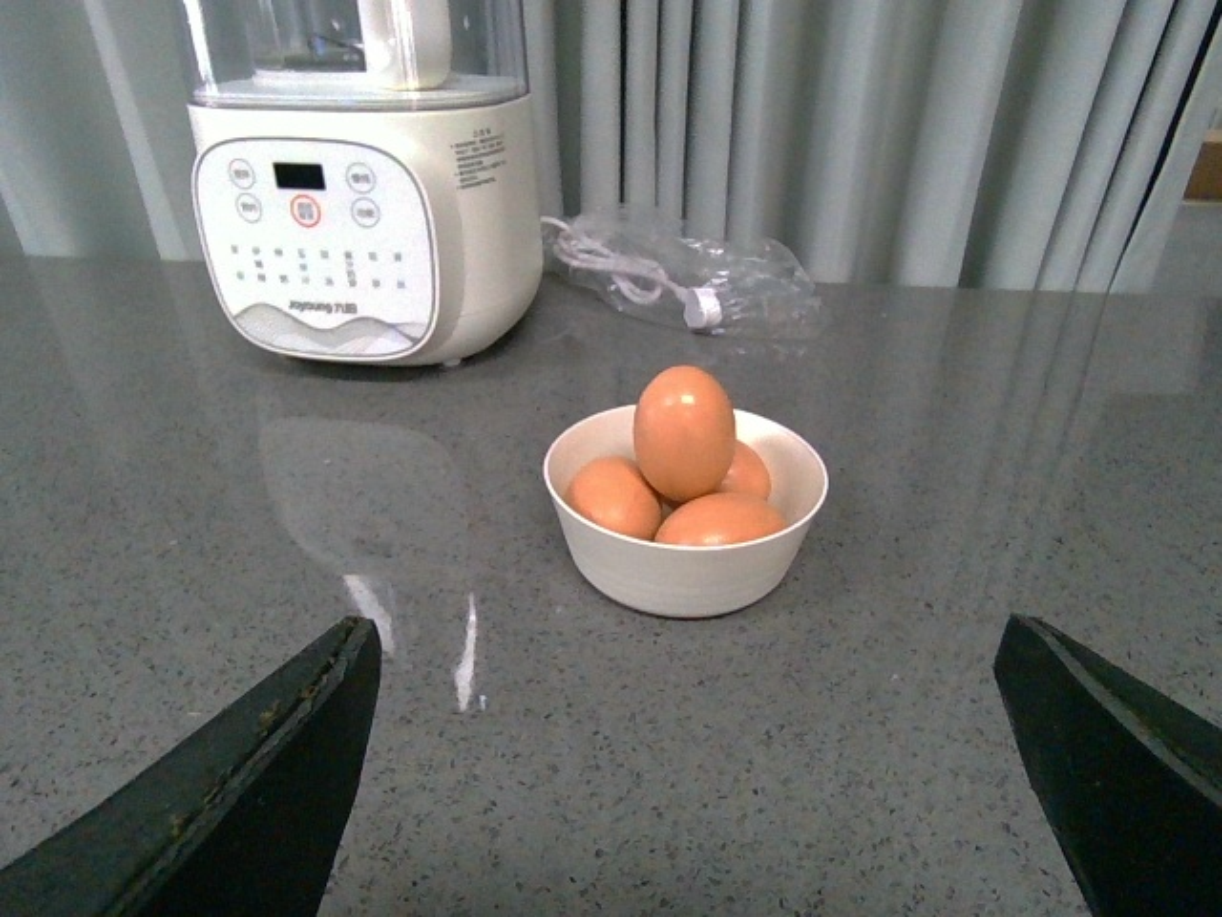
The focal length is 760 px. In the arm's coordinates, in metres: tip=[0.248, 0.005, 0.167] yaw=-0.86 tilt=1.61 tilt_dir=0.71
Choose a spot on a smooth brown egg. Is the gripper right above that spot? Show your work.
Smooth brown egg: pixel (711, 520)
Going straight down, the gripper lands: below the picture
Gap right in the picture ≈ 0.028 m
Gap up in the picture ≈ 0.174 m
Picture right, in the arm's axes = (cos(yaw), sin(yaw)) = (cos(-0.86), sin(-0.86)) = (0.652, -0.758)
Picture up, in the arm's axes = (-sin(yaw), cos(yaw)) = (0.758, 0.652)
Move = gap right × picture right + gap up × picture up = 0.028 × (0.652, -0.758) + 0.174 × (0.758, 0.652) = (0.150, 0.092) m
Goal = tip + move = (0.248, 0.005) + (0.150, 0.092) = (0.398, 0.097) m
Length of the move = √(0.150² + 0.092²) = 0.176 m
Lined up (within 0.02 m)? 0.176 ≥ 0.02, so no
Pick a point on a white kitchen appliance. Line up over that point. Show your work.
White kitchen appliance: pixel (363, 182)
Going straight down, the gripper lands: below the picture
Gap right in the picture ≈ -0.148 m
Gap up in the picture ≈ 0.373 m
Picture right, in the arm's axes = (cos(yaw), sin(yaw)) = (cos(-0.86), sin(-0.86)) = (0.652, -0.758)
Picture up, in the arm's axes = (-sin(yaw), cos(yaw)) = (0.758, 0.652)
Move = gap right × picture right + gap up × picture up = -0.148 × (0.652, -0.758) + 0.373 × (0.758, 0.652) = (0.186, 0.355) m
Goal = tip + move = (0.248, 0.005) + (0.186, 0.355) = (0.434, 0.360) m
Length of the move = √(0.186² + 0.355²) = 0.401 m
Lined up before moving (within 0.02 m)? 0.401 ≥ 0.02, so no
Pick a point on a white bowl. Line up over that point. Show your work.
White bowl: pixel (673, 581)
Going straight down, the gripper lands: below the picture
Gap right in the picture ≈ 0.013 m
Gap up in the picture ≈ 0.156 m
Picture right, in the arm's axes = (cos(yaw), sin(yaw)) = (cos(-0.86), sin(-0.86)) = (0.652, -0.758)
Picture up, in the arm's axes = (-sin(yaw), cos(yaw)) = (0.758, 0.652)
Move = gap right × picture right + gap up × picture up = 0.013 × (0.652, -0.758) + 0.156 × (0.758, 0.652) = (0.127, 0.092) m
Goal = tip + move = (0.248, 0.005) + (0.127, 0.092) = (0.375, 0.097) m
Length of the move = √(0.127² + 0.092²) = 0.157 m
Lined up before moving (within 0.02 m)? 0.157 ≥ 0.02, so no
